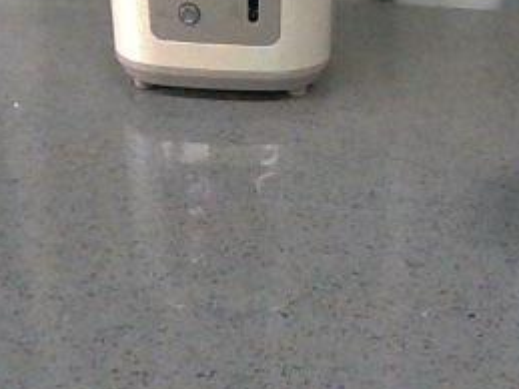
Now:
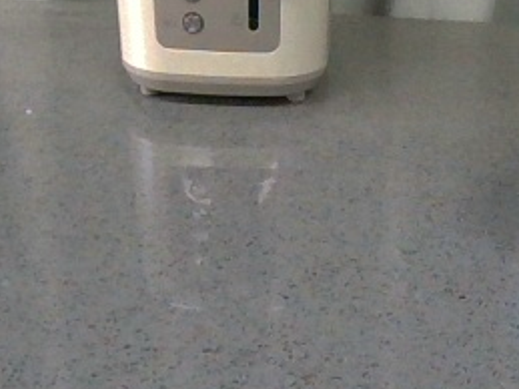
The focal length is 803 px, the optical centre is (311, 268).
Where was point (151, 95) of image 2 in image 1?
[145, 88]
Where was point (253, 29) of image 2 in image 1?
[252, 20]
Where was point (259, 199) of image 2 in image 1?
[257, 204]
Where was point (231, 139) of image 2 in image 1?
[228, 137]
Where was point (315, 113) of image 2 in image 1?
[317, 108]
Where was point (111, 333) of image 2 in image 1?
[98, 355]
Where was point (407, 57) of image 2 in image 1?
[413, 47]
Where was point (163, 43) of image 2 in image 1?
[157, 34]
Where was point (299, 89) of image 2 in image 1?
[300, 83]
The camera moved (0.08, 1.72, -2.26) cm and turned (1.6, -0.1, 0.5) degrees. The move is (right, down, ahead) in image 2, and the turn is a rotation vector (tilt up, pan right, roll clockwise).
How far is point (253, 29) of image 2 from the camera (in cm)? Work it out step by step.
Same point in image 1: (252, 20)
Lens distortion: small
With the camera's turn undone = (252, 20) rotated by (-1.6, 0.1, -0.5) degrees = (252, 45)
Disparity in y = 45 - 29 = 16 px
Pixels from centre = 45 - 268 = -223 px
Depth = (focal length · move down - pixels from centre · move ahead) / disparity = (803 · 1.72 - (-223) · (-2.26)) / 16 = (1381.16 - 503.98) / 16 = 877.18 / 16 = 54.8 cm
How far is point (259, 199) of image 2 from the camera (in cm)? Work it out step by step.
Same point in image 1: (257, 204)
Lens distortion: small
With the camera's turn undone = (257, 204) rotated by (-1.6, 0.1, -0.5) degrees = (258, 227)
Disparity in y = 227 - 199 = 28 px
Pixels from centre = 227 - 268 = -41 px
Depth = (focal length · move down - pixels from centre · move ahead) / disparity = (803 · 1.72 - (-41) · (-2.26)) / 28 = (1381.16 - 92.66) / 28 = 1288.5 / 28 = 46.0 cm
